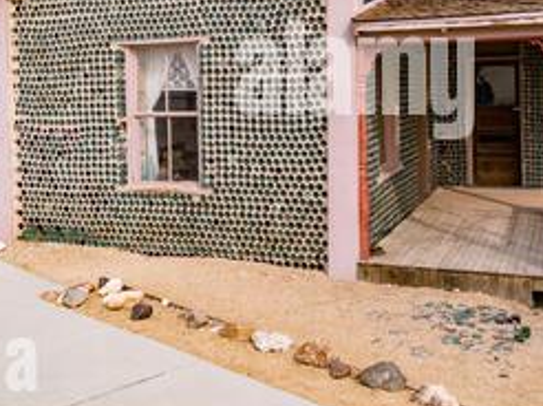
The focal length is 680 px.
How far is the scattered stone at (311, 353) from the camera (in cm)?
530.5
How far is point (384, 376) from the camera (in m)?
4.920
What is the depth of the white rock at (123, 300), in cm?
640.0
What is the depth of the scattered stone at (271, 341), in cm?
558.2
